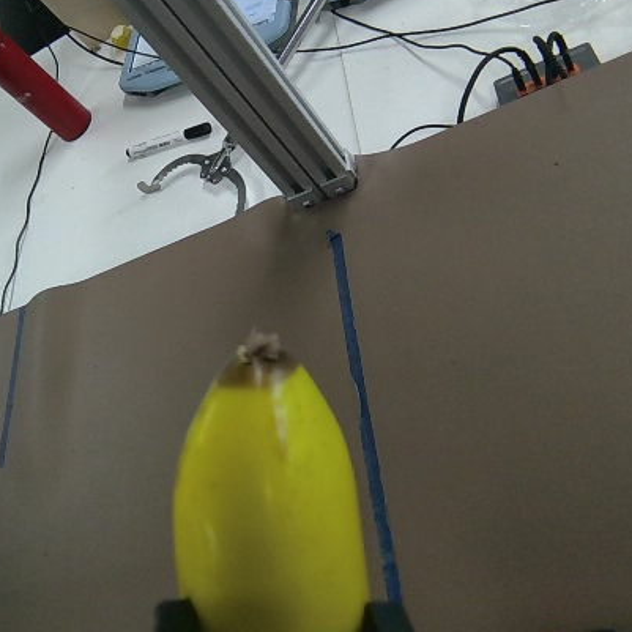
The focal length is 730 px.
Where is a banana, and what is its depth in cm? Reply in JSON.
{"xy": [270, 560], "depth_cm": 13.0}
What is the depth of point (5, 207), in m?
1.198
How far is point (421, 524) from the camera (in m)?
0.490
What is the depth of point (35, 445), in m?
0.735
